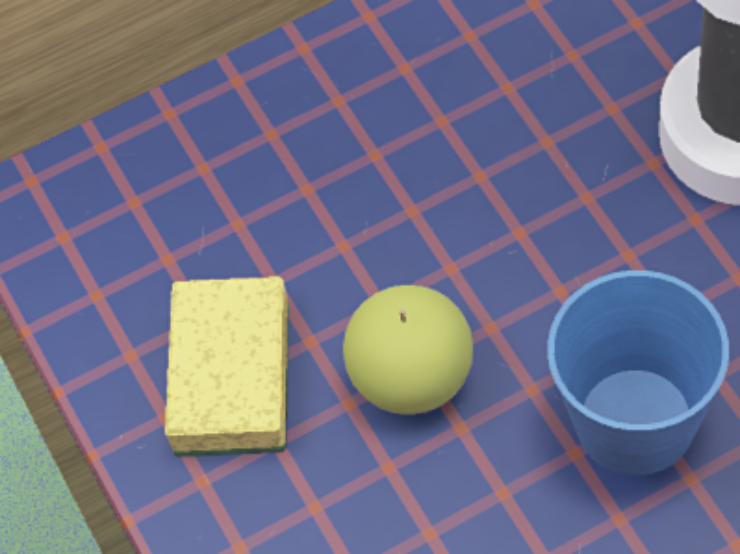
Query: How much distance separates the camera from the cup near 637,367 (mm)? No need to be exact. Format: JSON
Result: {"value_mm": 1094}
Query: Need depth of pixel 720,160 from the camera. Measure in mm. No need to be exact. Format: JSON
Result: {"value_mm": 1118}
Query: Estimate depth: pixel 670,399. Measure in mm. No need to be exact. Format: JSON
Result: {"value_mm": 1086}
Query: Taking depth into account, what's the distance between pixel 720,160 and the cup near 637,367 (mm)? No need to be exact. Format: JSON
Result: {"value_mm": 119}
Query: Checking: how far is pixel 581,126 from pixel 594,382 (mm)? No need to be exact. Format: JSON
Result: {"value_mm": 161}
